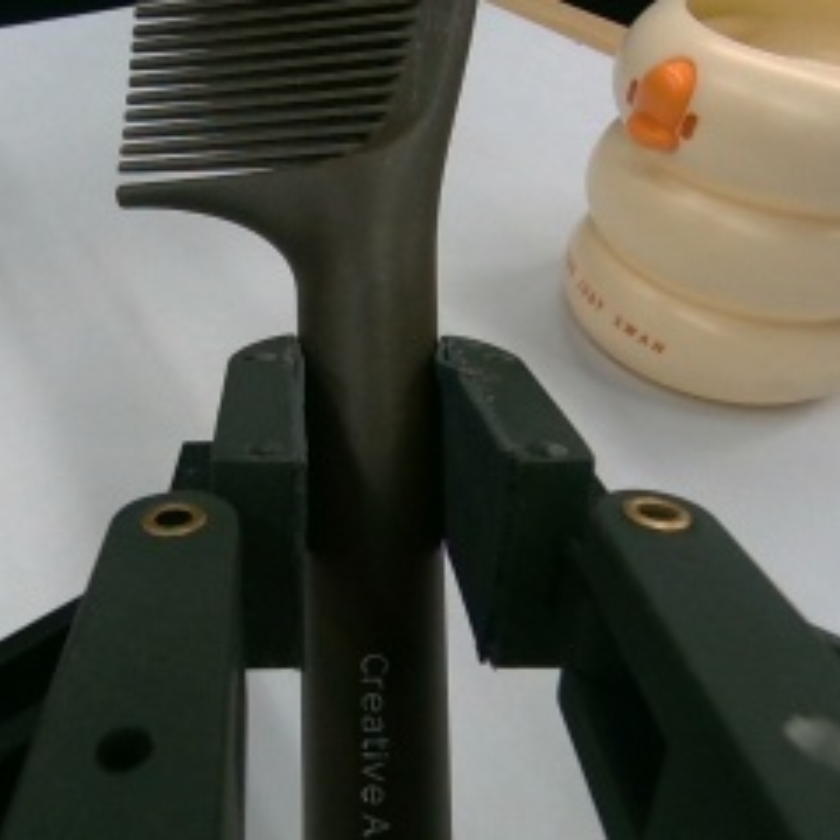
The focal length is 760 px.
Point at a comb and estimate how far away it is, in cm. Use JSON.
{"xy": [292, 96], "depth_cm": 10.5}
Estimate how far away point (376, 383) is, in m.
0.10
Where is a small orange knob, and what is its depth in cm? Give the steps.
Position in the image: (663, 120)
Endpoints: (661, 64), (661, 148)
Span in the image = 148 - 64 = 84 px
Real span ≈ 2.0 cm
Distance = focal length * real span / span in the image = 760 * 2.0 / 84 = 18.1 cm
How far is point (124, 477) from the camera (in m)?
0.22
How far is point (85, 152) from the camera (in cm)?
35.8
